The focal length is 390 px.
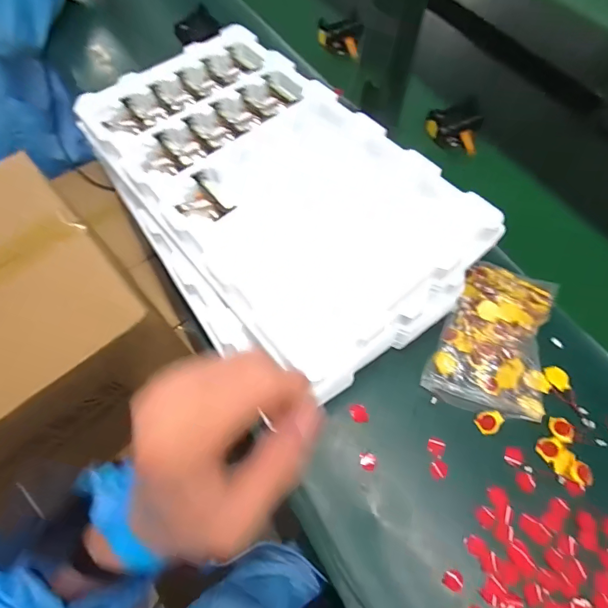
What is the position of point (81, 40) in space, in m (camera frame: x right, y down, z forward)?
(-0.433, -0.514, 0.752)

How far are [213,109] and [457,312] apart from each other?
1.178 ft

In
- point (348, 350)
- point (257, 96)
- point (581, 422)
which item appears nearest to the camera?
point (348, 350)

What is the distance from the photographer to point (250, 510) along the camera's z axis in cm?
16.7

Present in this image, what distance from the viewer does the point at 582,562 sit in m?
0.34

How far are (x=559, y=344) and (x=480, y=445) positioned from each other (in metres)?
0.15

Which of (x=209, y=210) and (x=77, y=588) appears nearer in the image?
(x=77, y=588)

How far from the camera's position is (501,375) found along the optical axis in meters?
0.40

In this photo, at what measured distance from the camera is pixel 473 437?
0.38 m

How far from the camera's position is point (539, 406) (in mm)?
384

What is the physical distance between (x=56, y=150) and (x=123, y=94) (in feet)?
1.73

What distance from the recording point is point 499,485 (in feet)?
1.19

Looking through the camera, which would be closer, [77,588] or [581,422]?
[77,588]

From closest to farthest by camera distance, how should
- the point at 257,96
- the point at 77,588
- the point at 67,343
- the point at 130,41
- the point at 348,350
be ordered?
the point at 77,588 < the point at 348,350 < the point at 257,96 < the point at 67,343 < the point at 130,41

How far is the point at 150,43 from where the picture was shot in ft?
2.65

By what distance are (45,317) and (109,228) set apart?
370 mm

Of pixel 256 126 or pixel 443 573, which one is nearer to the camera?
pixel 443 573

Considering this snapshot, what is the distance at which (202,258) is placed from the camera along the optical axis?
363 mm

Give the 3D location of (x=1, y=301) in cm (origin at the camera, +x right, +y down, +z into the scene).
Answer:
(-35.4, -0.3, 45.2)

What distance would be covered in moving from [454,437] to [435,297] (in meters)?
0.14

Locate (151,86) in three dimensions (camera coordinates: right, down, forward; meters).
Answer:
(-0.181, -0.259, 0.458)

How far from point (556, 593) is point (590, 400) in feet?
0.60

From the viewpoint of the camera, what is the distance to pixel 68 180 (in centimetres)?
85.4
